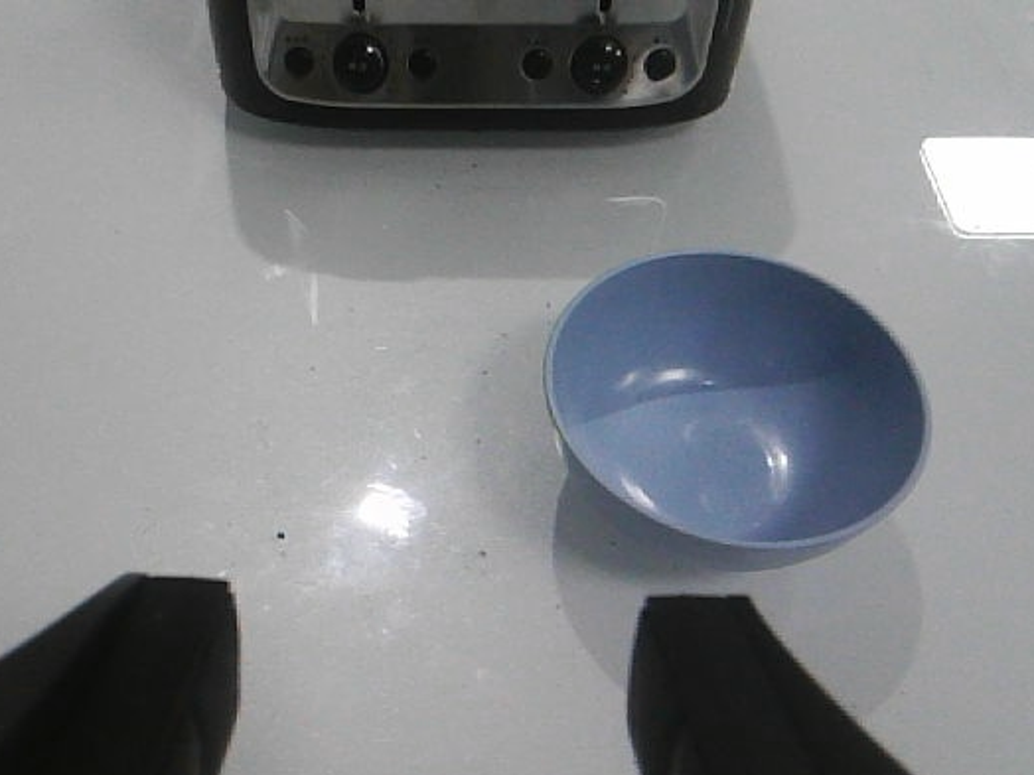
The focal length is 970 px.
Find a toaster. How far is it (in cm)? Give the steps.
Pixel: (369, 64)
Endpoints: (220, 64), (735, 64)
Size in the image = 735 - 220 = 515 px
Physical size: about 25.5 cm
Depth = focal length * physical size / size in the image = 970 * 25.5 / 515 = 48.0 cm
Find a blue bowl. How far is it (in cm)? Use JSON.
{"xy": [742, 409], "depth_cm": 40.4}
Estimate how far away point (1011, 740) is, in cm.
33.0
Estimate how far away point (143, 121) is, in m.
0.52
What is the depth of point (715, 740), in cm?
8.7
